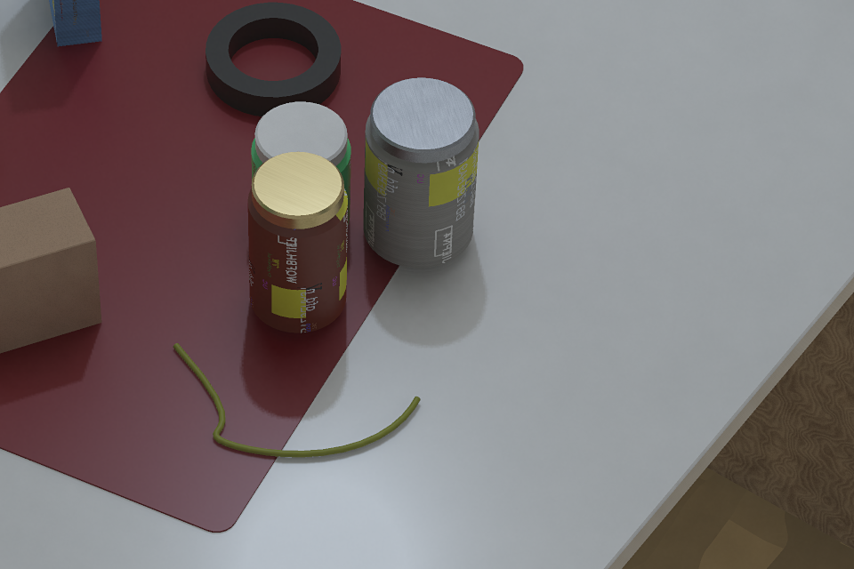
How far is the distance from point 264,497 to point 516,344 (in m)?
0.248

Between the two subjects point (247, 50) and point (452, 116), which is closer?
point (452, 116)

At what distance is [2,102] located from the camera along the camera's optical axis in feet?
8.613

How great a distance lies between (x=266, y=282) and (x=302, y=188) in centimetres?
8.9

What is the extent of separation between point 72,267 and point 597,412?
16.53 inches

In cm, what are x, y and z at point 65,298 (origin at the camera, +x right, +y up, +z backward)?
(-28.0, -1.1, -242.9)

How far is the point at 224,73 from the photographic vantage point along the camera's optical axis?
2.622 m

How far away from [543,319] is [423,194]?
0.470ft

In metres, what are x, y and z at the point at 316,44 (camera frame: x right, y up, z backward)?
(-0.094, 0.204, -2.655)

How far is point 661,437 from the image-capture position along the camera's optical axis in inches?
94.93

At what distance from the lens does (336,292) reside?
2447 millimetres

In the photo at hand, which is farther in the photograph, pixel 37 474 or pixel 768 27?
pixel 768 27

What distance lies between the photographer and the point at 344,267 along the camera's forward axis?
2443 millimetres

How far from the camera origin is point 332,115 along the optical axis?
97.87 inches

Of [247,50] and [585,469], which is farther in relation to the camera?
[247,50]

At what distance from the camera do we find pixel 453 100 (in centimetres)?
244.9

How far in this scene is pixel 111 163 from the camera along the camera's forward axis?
258.3 centimetres
